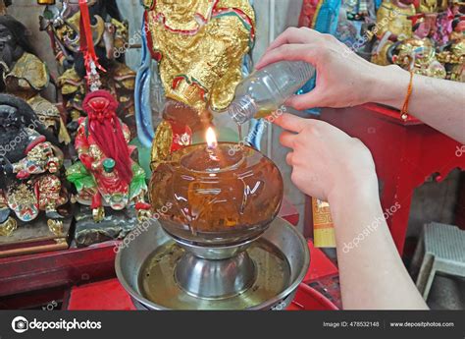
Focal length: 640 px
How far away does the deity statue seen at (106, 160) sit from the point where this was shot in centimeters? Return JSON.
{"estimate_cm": 110.9}

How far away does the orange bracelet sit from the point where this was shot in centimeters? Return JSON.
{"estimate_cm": 88.1}

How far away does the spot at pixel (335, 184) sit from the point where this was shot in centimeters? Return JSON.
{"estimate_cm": 73.0}

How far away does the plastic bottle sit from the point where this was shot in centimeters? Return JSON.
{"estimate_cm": 77.8}

